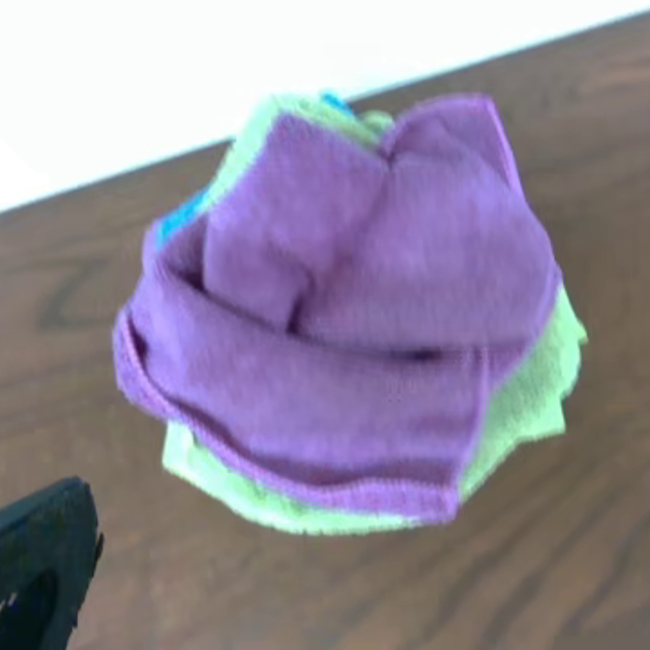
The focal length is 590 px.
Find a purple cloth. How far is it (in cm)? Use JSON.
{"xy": [334, 315], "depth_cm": 21.0}
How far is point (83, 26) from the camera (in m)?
0.329
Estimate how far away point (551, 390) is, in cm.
28.1
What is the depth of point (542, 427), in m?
0.295
